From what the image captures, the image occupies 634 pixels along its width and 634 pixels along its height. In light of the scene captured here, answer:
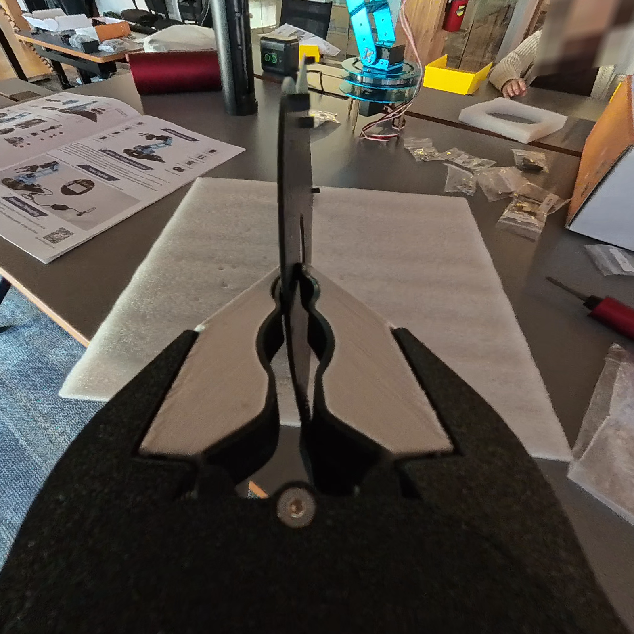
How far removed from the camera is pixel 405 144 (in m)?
0.47

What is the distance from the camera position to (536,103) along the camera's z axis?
1.40m

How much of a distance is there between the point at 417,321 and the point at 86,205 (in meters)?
0.36

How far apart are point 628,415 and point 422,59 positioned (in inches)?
108.37

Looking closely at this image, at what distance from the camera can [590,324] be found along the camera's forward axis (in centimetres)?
26.8

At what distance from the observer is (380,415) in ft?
0.24

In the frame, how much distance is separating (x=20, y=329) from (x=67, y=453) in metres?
1.95

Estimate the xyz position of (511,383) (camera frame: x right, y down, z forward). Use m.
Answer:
(0.128, 0.043, 0.228)

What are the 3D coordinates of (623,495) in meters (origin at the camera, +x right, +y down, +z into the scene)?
(0.163, 0.095, 0.190)

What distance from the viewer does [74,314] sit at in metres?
0.24

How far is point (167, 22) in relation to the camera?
408.2 cm

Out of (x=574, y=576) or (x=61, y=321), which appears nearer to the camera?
(x=574, y=576)

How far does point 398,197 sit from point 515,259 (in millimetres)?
137

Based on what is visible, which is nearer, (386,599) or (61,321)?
(386,599)

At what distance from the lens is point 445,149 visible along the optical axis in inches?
18.17

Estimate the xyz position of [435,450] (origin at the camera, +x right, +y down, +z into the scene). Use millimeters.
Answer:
(23, 26, 67)

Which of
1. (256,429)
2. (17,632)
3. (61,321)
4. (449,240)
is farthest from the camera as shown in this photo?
(449,240)

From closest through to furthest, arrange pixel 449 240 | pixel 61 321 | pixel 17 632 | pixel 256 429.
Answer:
pixel 17 632 → pixel 256 429 → pixel 61 321 → pixel 449 240

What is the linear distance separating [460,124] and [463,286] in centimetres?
39.5

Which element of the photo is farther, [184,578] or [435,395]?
[435,395]

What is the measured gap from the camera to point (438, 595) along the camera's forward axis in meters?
0.05

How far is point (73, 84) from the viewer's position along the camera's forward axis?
9.866ft

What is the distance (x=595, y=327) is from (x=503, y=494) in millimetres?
275
